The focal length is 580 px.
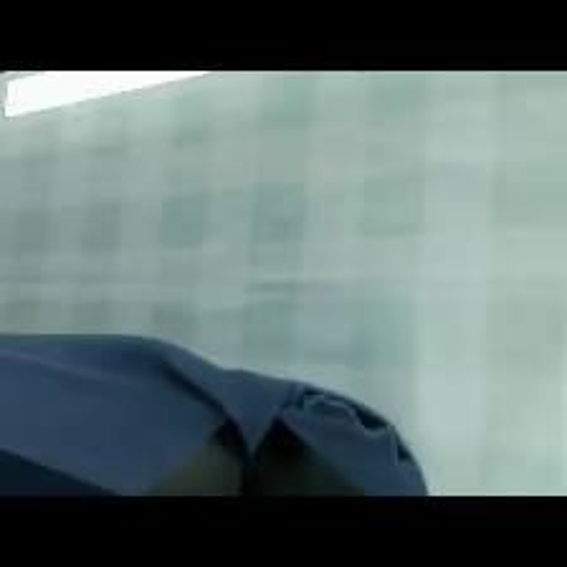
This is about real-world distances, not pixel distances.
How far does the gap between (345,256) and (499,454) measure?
150mm

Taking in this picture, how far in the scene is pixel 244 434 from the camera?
17.8 centimetres

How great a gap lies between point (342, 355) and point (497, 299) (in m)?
0.098

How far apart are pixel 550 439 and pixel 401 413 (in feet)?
0.264

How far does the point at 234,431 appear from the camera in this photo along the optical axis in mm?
179

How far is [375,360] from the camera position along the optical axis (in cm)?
36.6

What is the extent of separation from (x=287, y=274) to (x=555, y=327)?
166 mm

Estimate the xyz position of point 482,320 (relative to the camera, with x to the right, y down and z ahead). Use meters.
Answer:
(0.138, 0.003, 0.340)

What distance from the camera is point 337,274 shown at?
0.382 meters

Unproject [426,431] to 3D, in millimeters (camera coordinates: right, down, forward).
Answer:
(108, 70, 346)

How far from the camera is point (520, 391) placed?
326mm

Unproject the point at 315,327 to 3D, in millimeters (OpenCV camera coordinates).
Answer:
(46, 9, 386)

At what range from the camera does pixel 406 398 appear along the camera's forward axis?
35.5cm

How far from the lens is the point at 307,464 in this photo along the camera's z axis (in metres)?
0.149

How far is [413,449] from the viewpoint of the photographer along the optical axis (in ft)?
1.143

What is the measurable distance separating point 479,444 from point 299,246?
16.7 centimetres

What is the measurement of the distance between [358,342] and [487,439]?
0.094m

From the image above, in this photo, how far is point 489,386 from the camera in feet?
1.093
